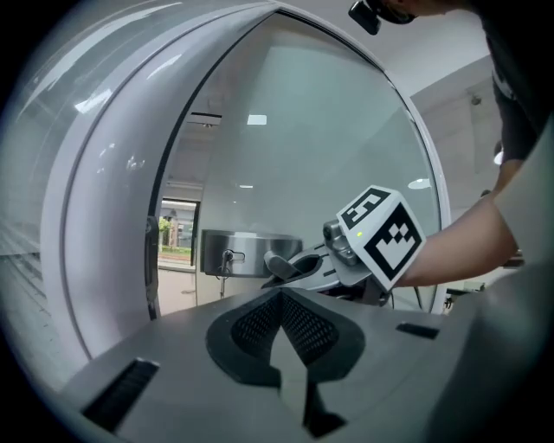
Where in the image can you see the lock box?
(246, 253)

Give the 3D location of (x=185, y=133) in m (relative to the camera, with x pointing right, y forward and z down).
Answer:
(-2.284, 2.470, -2.178)

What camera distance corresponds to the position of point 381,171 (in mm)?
652

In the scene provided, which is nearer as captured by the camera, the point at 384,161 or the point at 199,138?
the point at 384,161

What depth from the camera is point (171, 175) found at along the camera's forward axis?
260.9cm

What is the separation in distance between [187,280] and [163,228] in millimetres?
1708

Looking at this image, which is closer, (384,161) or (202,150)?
(384,161)

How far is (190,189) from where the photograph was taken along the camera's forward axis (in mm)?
2990

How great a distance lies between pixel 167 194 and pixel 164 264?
5.970 ft

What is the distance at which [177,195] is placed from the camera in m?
2.889

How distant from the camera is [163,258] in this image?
9.130 ft

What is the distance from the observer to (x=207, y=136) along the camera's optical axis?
2672 mm

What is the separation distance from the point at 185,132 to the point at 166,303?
11.985 feet

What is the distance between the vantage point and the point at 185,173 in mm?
2733

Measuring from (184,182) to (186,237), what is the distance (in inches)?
56.75

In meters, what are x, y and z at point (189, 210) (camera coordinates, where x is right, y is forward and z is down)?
(-2.376, 3.097, -0.290)

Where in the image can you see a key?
(226, 259)

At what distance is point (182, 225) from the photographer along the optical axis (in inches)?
119.09
